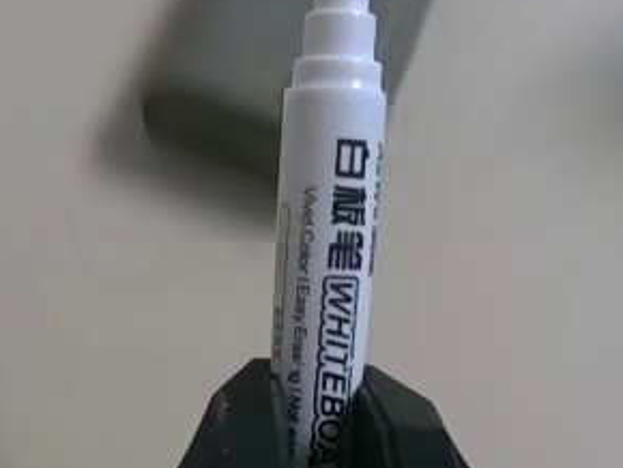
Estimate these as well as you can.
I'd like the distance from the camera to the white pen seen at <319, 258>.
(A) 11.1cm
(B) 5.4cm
A
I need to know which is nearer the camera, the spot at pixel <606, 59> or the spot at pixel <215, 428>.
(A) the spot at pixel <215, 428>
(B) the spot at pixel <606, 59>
A
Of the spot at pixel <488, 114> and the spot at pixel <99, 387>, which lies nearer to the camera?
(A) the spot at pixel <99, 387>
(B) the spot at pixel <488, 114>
A
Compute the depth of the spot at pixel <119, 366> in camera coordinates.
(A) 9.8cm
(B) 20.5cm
B
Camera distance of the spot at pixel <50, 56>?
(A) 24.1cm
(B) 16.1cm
A
